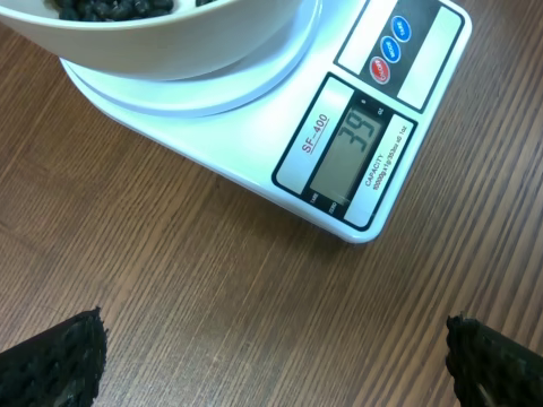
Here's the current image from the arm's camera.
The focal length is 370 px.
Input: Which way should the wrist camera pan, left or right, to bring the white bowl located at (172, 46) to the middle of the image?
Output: left
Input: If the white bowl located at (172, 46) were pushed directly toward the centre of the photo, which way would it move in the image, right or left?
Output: right
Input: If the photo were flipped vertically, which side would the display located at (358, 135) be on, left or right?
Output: right
